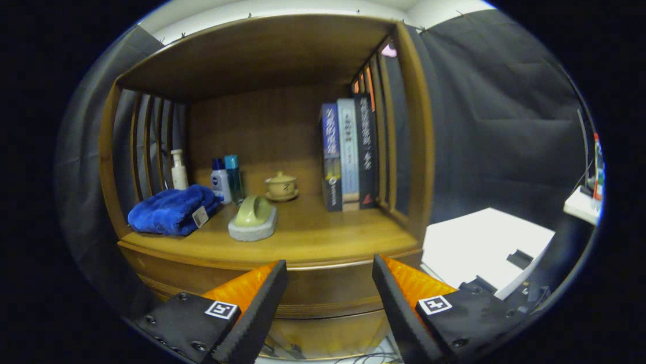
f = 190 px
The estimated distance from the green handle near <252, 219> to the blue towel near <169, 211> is 17.1 centimetres.
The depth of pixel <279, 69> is 38.5 centimetres.
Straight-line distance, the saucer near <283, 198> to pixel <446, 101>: 119.5 centimetres.
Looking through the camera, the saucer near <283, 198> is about 48.7 centimetres away.
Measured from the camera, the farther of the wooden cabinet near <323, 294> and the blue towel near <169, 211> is the blue towel.
